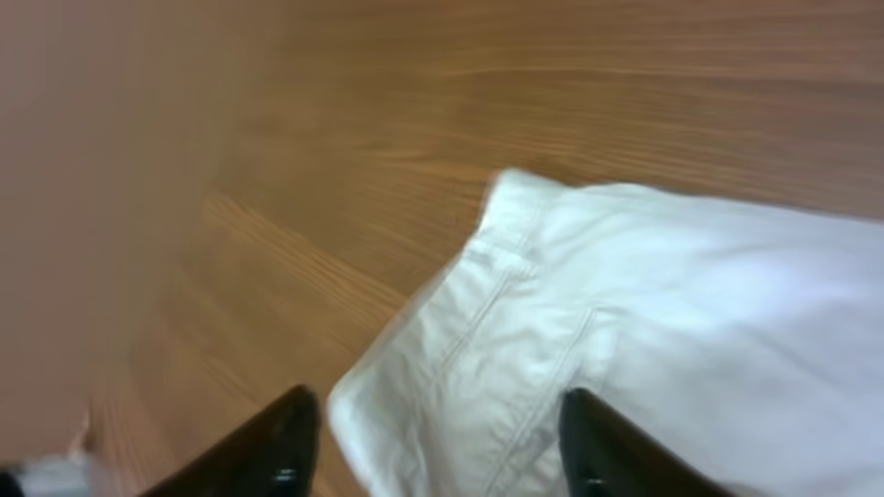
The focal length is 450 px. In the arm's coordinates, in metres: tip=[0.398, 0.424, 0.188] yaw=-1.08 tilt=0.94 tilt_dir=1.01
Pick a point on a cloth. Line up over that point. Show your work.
Cloth: at (688, 304)
Spot straight below the gripper: (630, 411)
Error right in the image ≈ 0.035 m
Error up in the image ≈ 0.054 m
Image right, in the arm's axes = (cos(yaw), sin(yaw)) = (cos(-1.08), sin(-1.08)) = (0.471, -0.882)
Image up, in the arm's axes = (-sin(yaw), cos(yaw)) = (0.882, 0.471)
Move = error right × image right + error up × image up = 0.035 × (0.471, -0.882) + 0.054 × (0.882, 0.471) = (0.064, -0.005) m
Goal = tip + move = (0.398, 0.424) + (0.064, -0.005) = (0.462, 0.419) m
Length of the move = √(0.064² + (-0.005)²) = 0.064 m
Lined up before moving (within 0.02 m)? 0.064 ≥ 0.02, so no
